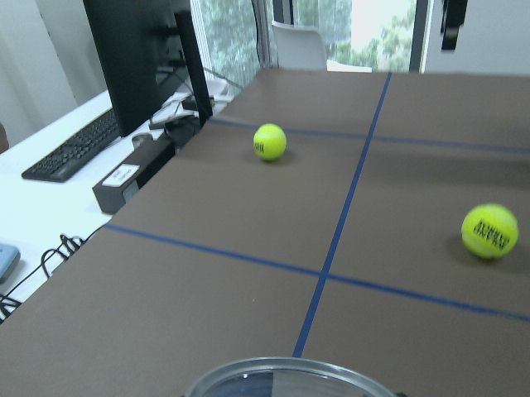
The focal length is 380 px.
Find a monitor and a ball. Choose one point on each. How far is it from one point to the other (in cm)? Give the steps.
Monitor: pixel (144, 37), depth ≈ 88.0 cm
Ball: pixel (490, 231), depth ≈ 55.6 cm
Gap across the image ≈ 73.4 cm
Depth gap = 88.0 - 55.6 = 32.4 cm
Total distance = sqrt(gap across the image^2 + depth gap^2) = sqrt(73.4^2 + 32.4^2) = 80.2 cm
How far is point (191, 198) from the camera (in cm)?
81.0
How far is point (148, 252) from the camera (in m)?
0.74
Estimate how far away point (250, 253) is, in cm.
67.7
